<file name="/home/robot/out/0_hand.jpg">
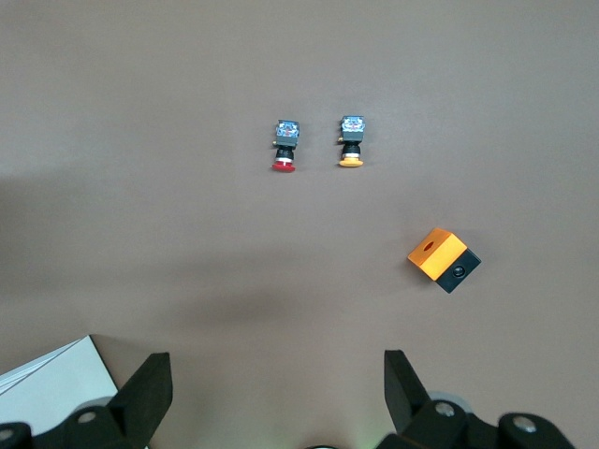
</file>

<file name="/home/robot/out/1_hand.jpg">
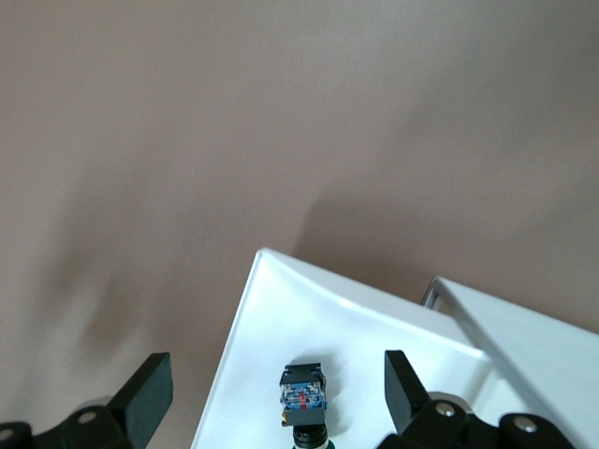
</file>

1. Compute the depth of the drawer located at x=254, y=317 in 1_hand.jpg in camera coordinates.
32.1 cm
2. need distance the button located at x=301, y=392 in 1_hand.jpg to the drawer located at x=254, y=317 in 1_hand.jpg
7.4 cm
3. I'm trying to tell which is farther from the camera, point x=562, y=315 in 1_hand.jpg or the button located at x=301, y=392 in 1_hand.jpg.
point x=562, y=315 in 1_hand.jpg
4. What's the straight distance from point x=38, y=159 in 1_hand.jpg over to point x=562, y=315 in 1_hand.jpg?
57.5 cm
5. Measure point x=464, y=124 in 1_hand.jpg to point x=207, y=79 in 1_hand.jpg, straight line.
25.3 cm
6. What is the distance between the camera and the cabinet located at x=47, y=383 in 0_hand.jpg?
52.2 cm
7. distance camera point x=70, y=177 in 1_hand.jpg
38.6 cm
